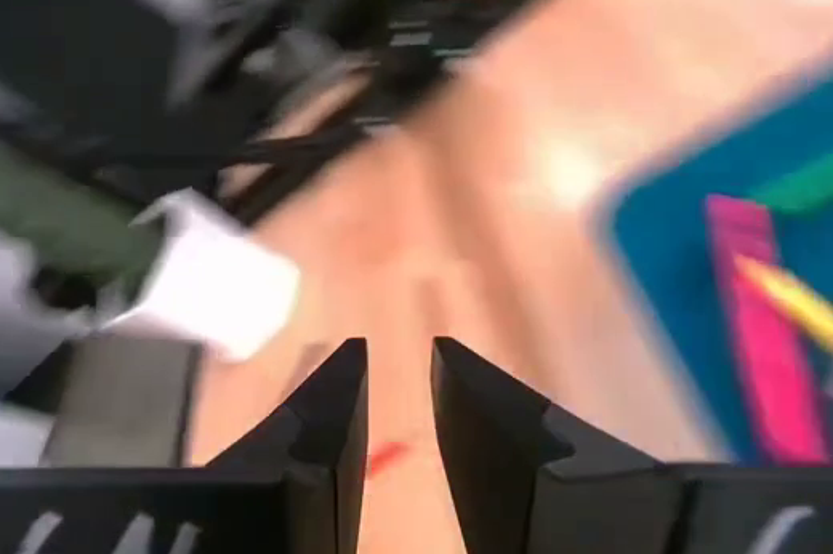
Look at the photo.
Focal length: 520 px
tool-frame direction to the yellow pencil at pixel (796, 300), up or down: down
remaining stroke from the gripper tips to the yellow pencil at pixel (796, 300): 4.7 inches
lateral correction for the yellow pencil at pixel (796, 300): right by 7.5 inches
